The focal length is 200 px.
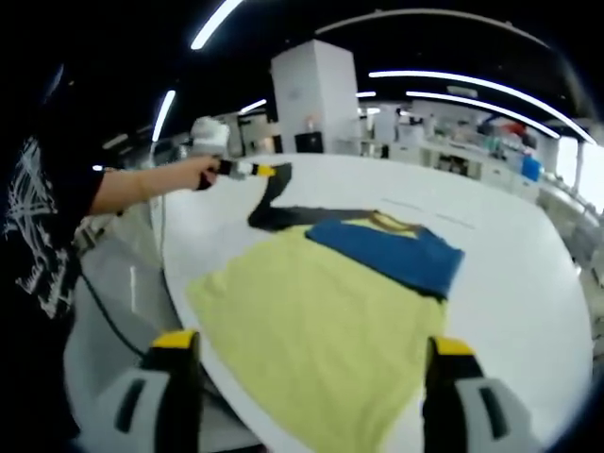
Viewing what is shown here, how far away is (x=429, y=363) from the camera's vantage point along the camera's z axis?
0.254 feet

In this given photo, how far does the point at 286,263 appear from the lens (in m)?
0.341

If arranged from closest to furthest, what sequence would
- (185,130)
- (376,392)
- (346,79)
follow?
(376,392)
(346,79)
(185,130)

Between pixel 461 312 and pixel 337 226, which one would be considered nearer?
pixel 461 312

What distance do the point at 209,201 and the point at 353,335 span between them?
74.6 cm

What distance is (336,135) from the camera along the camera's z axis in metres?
2.674

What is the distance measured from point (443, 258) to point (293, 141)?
3193 mm

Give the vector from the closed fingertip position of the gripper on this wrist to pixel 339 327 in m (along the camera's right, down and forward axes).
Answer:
(0.025, 0.043, 0.099)

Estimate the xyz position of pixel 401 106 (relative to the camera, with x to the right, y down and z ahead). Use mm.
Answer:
(3071, -4695, 4913)

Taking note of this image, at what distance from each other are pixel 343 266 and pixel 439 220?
0.301m

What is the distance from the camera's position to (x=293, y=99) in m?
2.481

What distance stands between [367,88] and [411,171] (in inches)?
250.86

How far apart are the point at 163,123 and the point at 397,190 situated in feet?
19.708

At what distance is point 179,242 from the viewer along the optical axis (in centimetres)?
46.6

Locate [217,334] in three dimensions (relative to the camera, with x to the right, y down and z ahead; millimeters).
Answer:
(-124, 119, 229)

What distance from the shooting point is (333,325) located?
0.752ft

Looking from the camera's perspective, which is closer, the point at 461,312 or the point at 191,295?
the point at 461,312

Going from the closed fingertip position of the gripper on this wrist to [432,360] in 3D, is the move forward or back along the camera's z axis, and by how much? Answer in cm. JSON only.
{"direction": "back", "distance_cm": 5.2}

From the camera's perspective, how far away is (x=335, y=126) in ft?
8.558

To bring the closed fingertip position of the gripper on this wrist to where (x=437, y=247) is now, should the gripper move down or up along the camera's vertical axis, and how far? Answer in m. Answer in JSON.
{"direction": "up", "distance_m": 0.053}

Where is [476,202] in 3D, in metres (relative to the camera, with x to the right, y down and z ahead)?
(0.571, -0.151, 0.494)

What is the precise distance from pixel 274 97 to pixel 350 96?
1290 millimetres

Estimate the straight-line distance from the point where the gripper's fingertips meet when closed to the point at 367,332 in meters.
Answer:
0.113

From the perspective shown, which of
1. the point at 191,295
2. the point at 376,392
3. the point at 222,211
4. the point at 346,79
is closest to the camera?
the point at 376,392

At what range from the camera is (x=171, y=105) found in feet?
10.808

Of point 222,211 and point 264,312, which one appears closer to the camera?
point 264,312

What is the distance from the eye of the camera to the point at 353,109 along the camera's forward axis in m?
2.727
